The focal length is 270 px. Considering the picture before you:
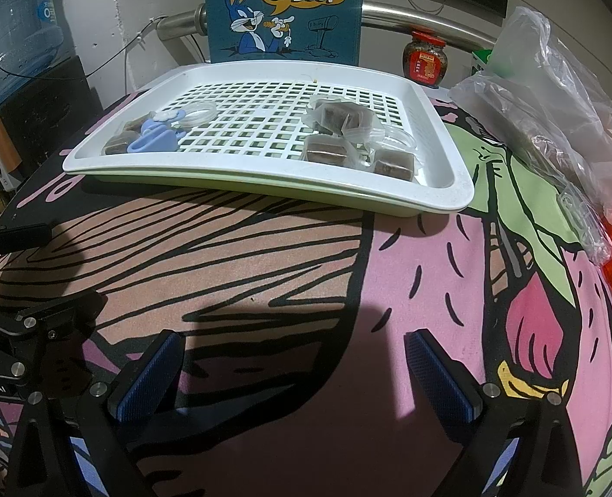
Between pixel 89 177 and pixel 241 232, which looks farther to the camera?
pixel 89 177

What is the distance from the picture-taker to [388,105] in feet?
0.850

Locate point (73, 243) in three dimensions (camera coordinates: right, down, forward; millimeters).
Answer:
(-172, -5, 142)

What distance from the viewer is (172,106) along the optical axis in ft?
0.835

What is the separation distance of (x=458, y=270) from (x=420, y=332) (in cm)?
5.9

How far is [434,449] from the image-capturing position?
0.080 m

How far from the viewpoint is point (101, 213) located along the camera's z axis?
16.1 cm

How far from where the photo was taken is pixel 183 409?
89mm

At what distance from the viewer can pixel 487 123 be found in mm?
266

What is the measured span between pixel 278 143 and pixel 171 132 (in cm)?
8.5

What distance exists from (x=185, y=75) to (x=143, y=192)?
0.761 feet

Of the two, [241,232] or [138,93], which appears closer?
[241,232]

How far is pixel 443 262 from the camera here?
0.465 feet

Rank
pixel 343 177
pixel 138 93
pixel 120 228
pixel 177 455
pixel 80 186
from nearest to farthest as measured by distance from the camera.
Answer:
pixel 177 455 < pixel 343 177 < pixel 120 228 < pixel 80 186 < pixel 138 93

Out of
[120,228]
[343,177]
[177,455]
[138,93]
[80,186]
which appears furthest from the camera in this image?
[138,93]

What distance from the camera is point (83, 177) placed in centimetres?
19.2

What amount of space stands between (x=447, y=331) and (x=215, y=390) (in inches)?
4.41

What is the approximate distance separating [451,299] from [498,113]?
0.282 m

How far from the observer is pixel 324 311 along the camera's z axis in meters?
0.123

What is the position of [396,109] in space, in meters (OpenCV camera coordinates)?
(0.100, -0.152, 0.252)

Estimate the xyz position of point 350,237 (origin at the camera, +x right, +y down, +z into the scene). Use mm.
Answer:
(25, -6, 151)

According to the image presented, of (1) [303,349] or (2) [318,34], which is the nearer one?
(1) [303,349]

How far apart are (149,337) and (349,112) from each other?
170mm
